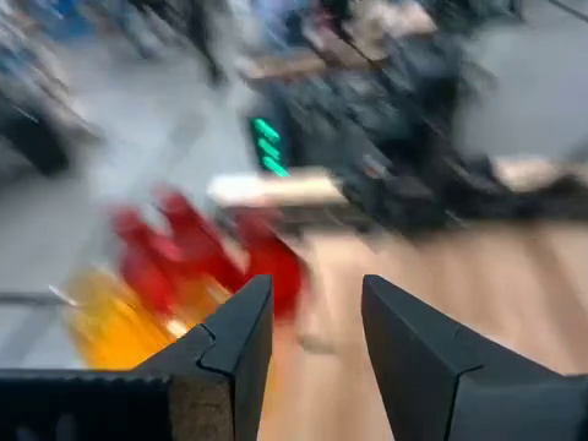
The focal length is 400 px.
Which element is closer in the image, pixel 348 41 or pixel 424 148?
pixel 424 148

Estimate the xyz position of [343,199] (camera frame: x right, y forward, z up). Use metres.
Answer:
(0.092, 0.744, 0.040)

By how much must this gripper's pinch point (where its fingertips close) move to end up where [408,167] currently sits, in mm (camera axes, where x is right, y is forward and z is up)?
(126, 358, 82)

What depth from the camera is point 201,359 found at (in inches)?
2.40

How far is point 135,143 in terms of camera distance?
3.654 m

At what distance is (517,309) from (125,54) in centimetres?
592.4

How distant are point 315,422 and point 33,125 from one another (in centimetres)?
346.7

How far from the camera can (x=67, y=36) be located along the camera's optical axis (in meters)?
4.962

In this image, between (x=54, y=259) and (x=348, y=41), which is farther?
(x=54, y=259)

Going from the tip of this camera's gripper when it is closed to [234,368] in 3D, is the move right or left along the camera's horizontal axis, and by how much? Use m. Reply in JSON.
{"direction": "left", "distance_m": 0.017}

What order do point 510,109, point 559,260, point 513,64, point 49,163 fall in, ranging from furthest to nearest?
point 513,64 → point 49,163 → point 510,109 → point 559,260

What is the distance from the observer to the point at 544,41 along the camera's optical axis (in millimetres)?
3911

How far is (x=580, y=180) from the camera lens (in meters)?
0.645

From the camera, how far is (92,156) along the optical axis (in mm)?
3609

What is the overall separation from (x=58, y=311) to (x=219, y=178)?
1341 mm

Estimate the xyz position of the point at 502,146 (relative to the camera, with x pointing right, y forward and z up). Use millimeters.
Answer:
(1322, 2528, 469)

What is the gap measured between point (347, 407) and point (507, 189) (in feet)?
1.451

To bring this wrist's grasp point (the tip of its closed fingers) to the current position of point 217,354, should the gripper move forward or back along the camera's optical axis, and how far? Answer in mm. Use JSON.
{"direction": "back", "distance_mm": 47}

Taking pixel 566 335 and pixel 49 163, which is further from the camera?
pixel 49 163

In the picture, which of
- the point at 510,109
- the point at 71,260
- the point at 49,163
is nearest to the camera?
the point at 71,260

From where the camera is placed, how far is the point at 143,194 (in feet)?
9.416

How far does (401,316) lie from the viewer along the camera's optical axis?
0.259 feet

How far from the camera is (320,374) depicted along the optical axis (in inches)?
18.70

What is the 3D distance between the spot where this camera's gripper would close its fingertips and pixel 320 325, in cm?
44.3

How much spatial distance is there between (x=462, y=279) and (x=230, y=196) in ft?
1.590

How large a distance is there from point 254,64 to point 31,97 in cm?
258.5

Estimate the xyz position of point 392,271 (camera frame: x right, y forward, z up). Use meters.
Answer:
(0.145, 0.589, -0.075)
